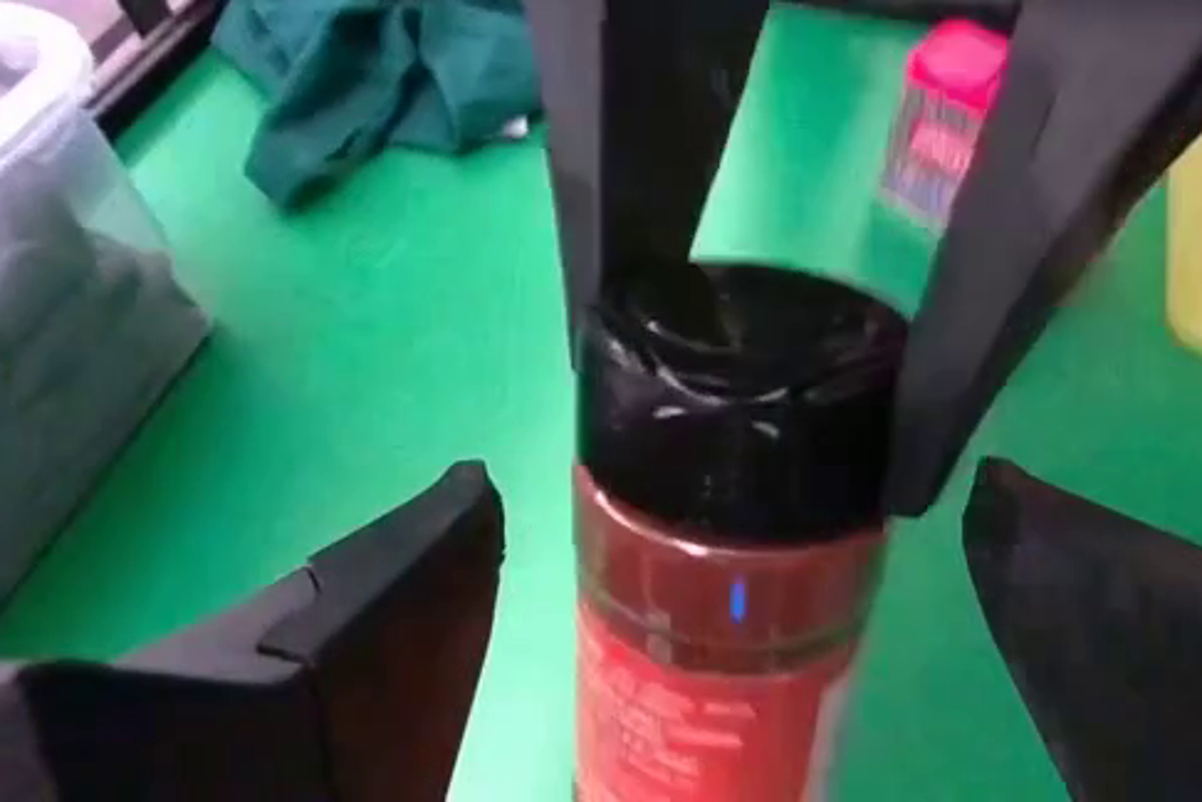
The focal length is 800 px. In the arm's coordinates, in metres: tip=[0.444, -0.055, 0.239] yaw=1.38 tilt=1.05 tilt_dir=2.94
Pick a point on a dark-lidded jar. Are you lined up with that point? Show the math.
Dark-lidded jar: at (740, 355)
Spot straight below the gripper: (732, 503)
Gap right in the picture ≈ -0.002 m
Gap up in the picture ≈ 0.003 m
Picture right, in the arm's axes = (cos(yaw), sin(yaw)) = (cos(1.38), sin(1.38)) = (0.190, 0.982)
Picture up, in the arm's axes = (-sin(yaw), cos(yaw)) = (-0.982, 0.190)
Move = gap right × picture right + gap up × picture up = -0.002 × (0.190, 0.982) + 0.003 × (-0.982, 0.190) = (-0.003, -0.001) m
Target = tip + move = (0.444, -0.055) + (-0.003, -0.001) = (0.441, -0.056) m
Distance to move = √((-0.003)² + (-0.001)²) = 0.003 m
Lined up (within 0.02 m)? 0.003 < 0.02, so yes
